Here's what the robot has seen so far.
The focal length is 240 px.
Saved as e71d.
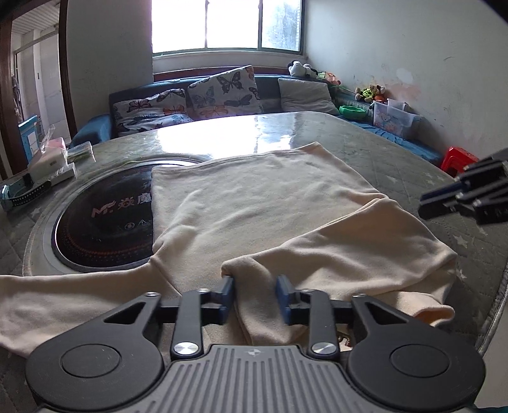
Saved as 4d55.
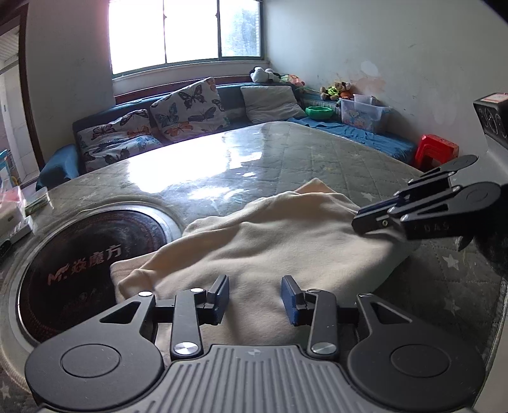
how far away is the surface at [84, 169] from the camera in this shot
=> approx. 129.4 cm
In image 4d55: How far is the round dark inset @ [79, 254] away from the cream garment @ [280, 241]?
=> approx. 25.0 cm
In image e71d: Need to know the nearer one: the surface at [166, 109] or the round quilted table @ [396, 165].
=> the round quilted table @ [396, 165]
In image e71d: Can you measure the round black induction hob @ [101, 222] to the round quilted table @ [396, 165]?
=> approx. 49.7 cm
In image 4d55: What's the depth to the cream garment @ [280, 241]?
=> approx. 20.7 cm
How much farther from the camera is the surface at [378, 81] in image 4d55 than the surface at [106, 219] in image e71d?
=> 140.9 cm
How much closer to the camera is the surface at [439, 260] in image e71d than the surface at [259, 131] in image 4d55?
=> 43.9 cm
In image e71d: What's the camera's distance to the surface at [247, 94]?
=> approx. 183.5 cm
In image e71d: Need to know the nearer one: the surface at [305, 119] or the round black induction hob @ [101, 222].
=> the round black induction hob @ [101, 222]
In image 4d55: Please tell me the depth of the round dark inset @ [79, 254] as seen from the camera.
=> approx. 23.9 cm
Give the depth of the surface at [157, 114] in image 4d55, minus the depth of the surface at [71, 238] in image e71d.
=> 140.6 cm
